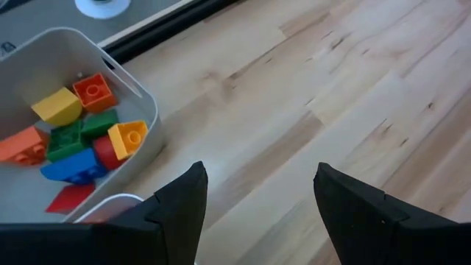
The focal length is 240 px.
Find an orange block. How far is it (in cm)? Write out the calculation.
Location: (23, 146)
Opposite edges: (24, 129), (24, 165)
Size in pixels = 165 - 129 = 36 px
True size: about 3.6 cm
Depth = focal length * true size / size in pixels = 240 * 3.6 / 36 = 24.0 cm
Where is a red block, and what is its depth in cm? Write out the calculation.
Location: (104, 149)
Opposite edges: (98, 159), (113, 148)
Size in pixels = sqrt((113 - 98)^2 + (159 - 148)^2) = 19 px
True size: about 1.9 cm
Depth = focal length * true size / size in pixels = 240 * 1.9 / 19 = 24.0 cm
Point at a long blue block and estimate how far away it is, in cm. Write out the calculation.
Location: (79, 168)
Opposite edges: (68, 157), (79, 183)
Size in pixels = sqrt((79 - 68)^2 + (183 - 157)^2) = 28 px
True size: about 2.8 cm
Depth = focal length * true size / size in pixels = 240 * 2.8 / 28 = 24.0 cm
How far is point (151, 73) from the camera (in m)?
0.30
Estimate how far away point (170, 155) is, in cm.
27.4
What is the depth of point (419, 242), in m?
0.05
